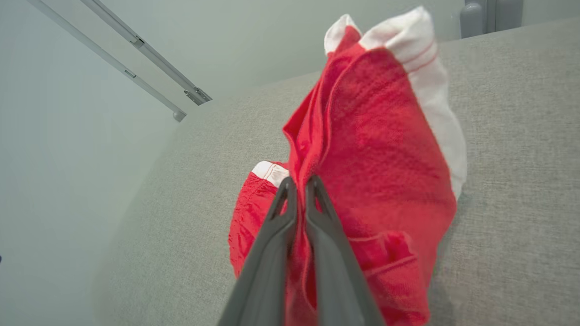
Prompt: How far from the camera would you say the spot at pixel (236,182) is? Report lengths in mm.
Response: 348 millimetres.

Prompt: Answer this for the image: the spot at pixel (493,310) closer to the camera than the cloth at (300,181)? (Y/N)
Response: N.

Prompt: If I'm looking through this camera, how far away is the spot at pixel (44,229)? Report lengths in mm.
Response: 694 millimetres.

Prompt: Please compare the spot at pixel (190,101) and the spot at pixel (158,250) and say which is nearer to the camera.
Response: The spot at pixel (158,250).

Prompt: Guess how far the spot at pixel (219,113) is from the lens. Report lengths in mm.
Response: 514 millimetres.

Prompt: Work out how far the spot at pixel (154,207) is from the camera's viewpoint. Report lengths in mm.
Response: 459 millimetres.

